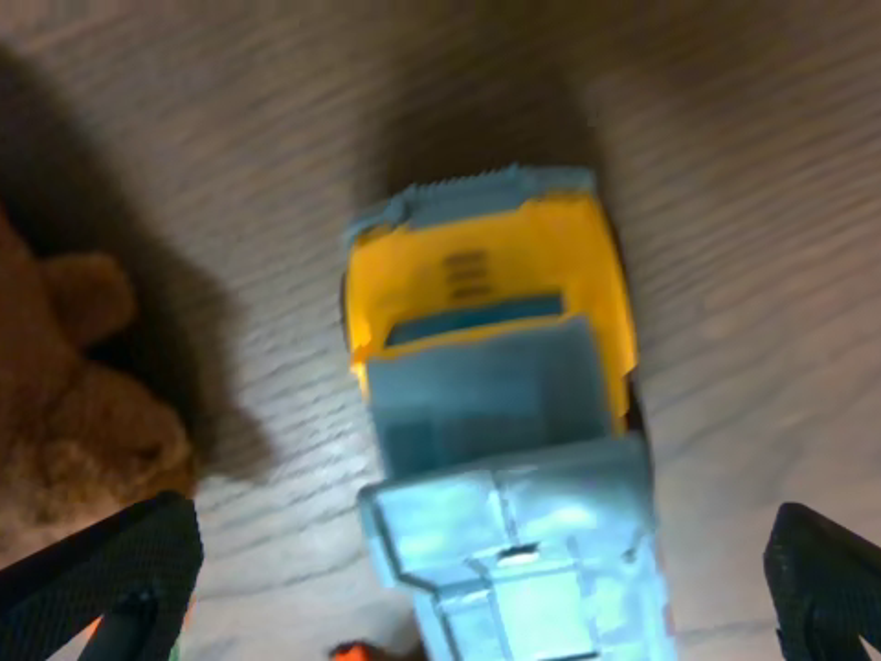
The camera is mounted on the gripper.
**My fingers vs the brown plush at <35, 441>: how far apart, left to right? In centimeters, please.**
left by 9.2 cm

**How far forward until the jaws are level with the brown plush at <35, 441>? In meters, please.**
0.030 m

